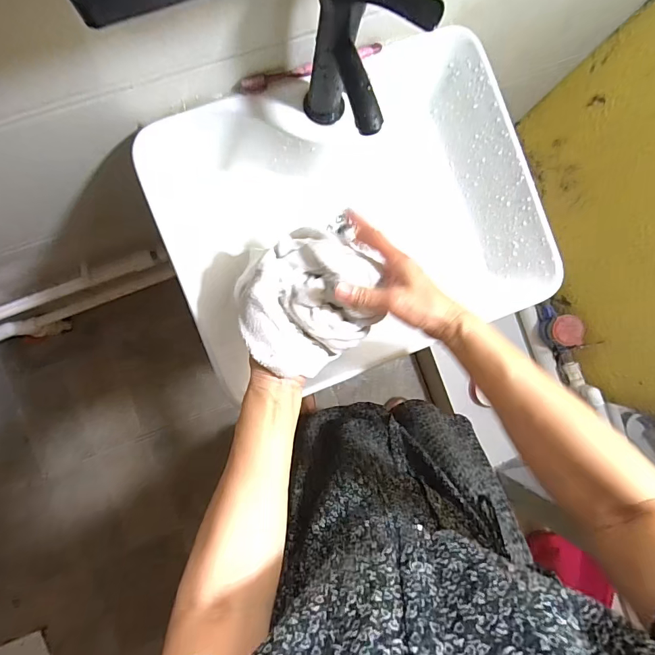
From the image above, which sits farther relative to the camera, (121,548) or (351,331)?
(121,548)

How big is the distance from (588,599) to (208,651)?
25.5cm

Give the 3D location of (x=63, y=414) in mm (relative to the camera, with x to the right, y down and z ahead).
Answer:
(-802, 265, 1260)

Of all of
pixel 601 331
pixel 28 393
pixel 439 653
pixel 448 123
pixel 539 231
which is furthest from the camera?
pixel 28 393

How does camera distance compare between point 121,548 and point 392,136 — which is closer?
point 392,136

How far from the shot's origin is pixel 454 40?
55.9cm

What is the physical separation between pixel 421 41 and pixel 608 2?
409mm

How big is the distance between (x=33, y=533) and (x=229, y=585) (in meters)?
1.295

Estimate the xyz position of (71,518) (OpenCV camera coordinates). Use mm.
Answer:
(-773, 579, 1256)

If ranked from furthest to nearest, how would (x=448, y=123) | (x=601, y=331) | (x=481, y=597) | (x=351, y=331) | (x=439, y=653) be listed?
(x=601, y=331) → (x=448, y=123) → (x=351, y=331) → (x=481, y=597) → (x=439, y=653)

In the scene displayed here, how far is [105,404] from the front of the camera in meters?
1.308

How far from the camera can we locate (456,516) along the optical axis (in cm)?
47.5

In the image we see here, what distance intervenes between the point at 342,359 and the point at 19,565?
4.592ft

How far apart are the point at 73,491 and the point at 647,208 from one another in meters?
1.659

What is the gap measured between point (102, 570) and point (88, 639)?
7.23 inches

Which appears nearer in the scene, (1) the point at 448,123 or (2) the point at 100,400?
(1) the point at 448,123

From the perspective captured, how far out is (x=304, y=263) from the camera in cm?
46.1

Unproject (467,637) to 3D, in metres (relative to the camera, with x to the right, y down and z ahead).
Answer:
(0.079, 0.174, 0.234)

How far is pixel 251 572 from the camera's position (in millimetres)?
356

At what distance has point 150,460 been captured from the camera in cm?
134.4

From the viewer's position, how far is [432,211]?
2.246 feet

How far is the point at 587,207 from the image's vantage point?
3.243ft

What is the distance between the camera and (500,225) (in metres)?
0.602
